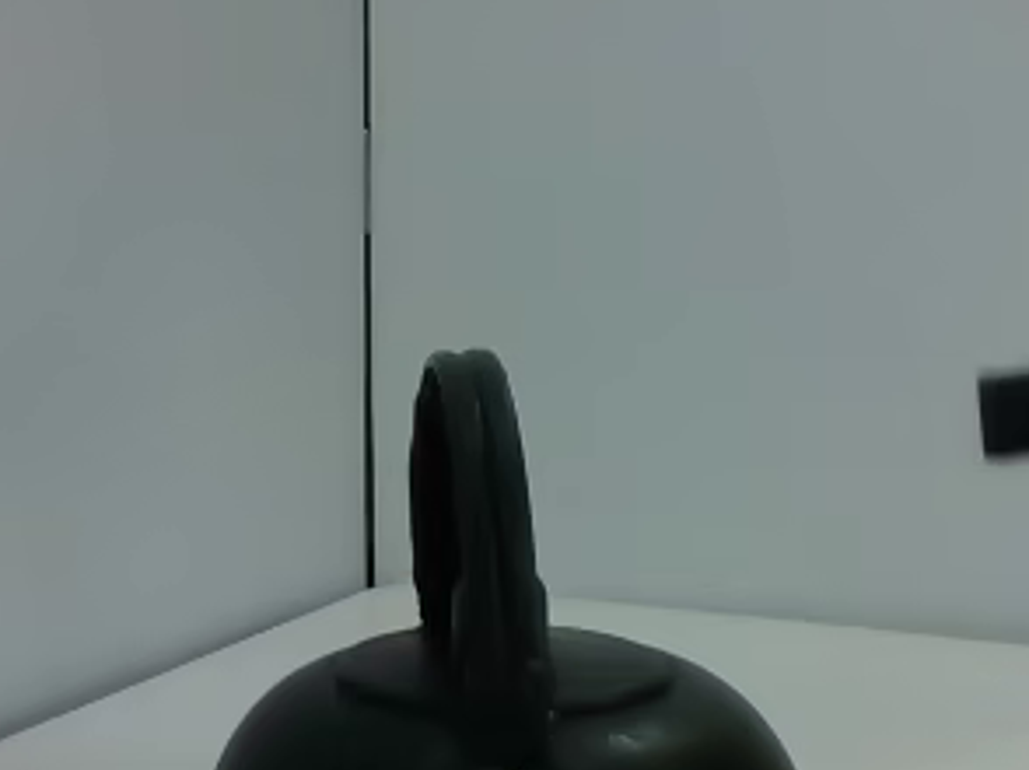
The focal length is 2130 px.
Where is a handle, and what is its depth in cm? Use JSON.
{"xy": [484, 607], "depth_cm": 40.8}
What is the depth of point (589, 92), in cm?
87.6
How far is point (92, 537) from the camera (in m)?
0.780
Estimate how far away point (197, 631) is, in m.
0.845
